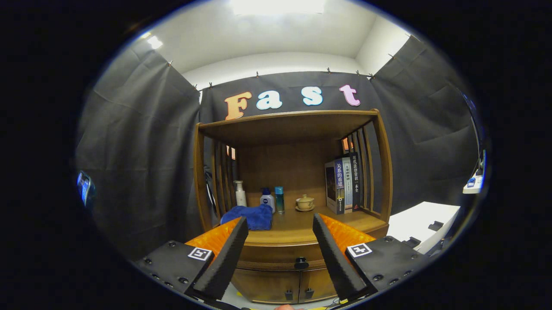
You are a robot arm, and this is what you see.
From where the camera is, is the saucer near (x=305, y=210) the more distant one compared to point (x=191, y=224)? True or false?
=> false
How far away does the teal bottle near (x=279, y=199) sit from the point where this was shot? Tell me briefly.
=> About 24.8 inches from the camera.
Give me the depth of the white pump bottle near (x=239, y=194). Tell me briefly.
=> Maybe 24.5 inches.
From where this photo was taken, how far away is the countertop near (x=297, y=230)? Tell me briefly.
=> Estimated at 16.1 inches.
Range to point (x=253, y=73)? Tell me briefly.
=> Roughly 53.5 inches from the viewpoint.
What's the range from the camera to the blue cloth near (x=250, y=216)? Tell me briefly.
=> It's roughly 17.7 inches from the lens.
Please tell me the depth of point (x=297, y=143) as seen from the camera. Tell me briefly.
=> Approximately 28.9 inches.
